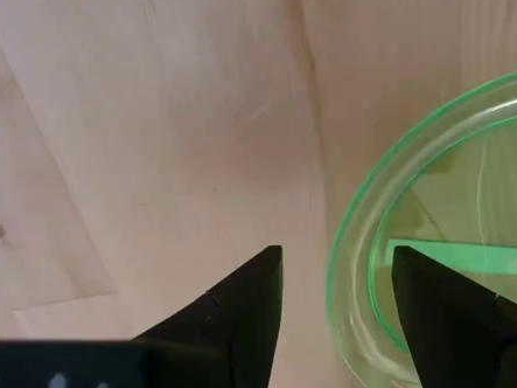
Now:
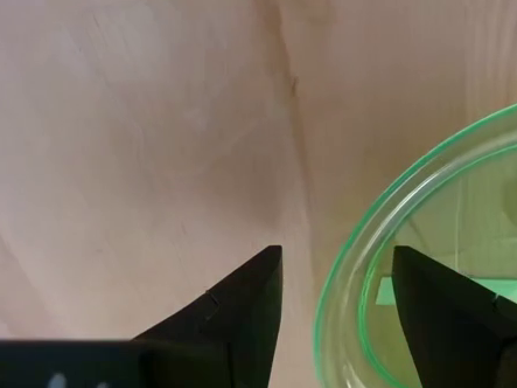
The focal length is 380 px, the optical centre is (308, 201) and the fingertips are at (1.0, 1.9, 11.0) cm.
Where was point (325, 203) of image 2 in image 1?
[336, 167]
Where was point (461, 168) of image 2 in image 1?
[454, 142]
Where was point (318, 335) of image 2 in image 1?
[329, 295]
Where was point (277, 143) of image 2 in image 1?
[297, 111]
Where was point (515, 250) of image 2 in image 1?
[513, 220]
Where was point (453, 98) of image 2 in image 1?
[449, 74]
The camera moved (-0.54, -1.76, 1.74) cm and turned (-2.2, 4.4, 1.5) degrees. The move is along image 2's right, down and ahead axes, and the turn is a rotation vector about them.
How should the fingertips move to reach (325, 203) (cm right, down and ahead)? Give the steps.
Same point in image 1: (336, 167)
Lens distortion: small
Corrected for the turn = (336, 167) rotated by (2.2, -4.4, -1.5) degrees = (306, 152)
Shift in y = 152 − 203 = -51 px
Pixels from centre = 152 − 201 = -49 px
Depth = (focal length × move down − pixels from centre × move ahead) ÷ shift = (380 × (-1.76) − (-49) × 1.74) ÷ (-51) = (-668.8 − (-85.26)) ÷ (-51) = -583.54 ÷ (-51) = 11.4 cm
Right of the camera = (x − centre x) × depth ÷ focal length = (325 − 308) × 11.4 ÷ 380 = 0.5 cm
Down from the camera = (y − centre y) × depth ÷ focal length = (203 − 201) × 11.4 ÷ 380 = 0.1 cm
From the fingertips = (right, down, depth) − fingertips = (0.5, 0.1, 11.4) − (1.0, 1.9, 11.0) = (-0.5, -1.8, 0.4) cm
Between the fingers? maybe
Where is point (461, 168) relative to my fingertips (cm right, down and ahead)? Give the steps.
Same point in image 1: (454, 142)
Lens distortion: small
Corrected for the turn = (454, 142) rotated by (2.2, -4.4, -1.5) degrees = (421, 125)
Shift in y = 125 − 168 = -43 px
Pixels from centre = 125 − 201 = -76 px
Depth = (focal length × move down − pixels from centre × move ahead) ÷ shift = (380 × (-1.76) − (-76) × 1.74) ÷ (-43) = (-668.8 − (-132.24)) ÷ (-43) = -536.56 ÷ (-43) = 12.5 cm
Right of the camera = (x − centre x) × depth ÷ focal length = (461 − 308) × 12.5 ÷ 380 = 5.0 cm
Down from the camera = (y − centre y) × depth ÷ focal length = (168 − 201) × 12.5 ÷ 380 = -1.1 cm
From the fingertips = (right, down, depth) − fingertips = (5.0, -1.1, 12.5) − (1.0, 1.9, 11.0) = (4.0, -3.0, 1.5) cm
Between the fingers? no
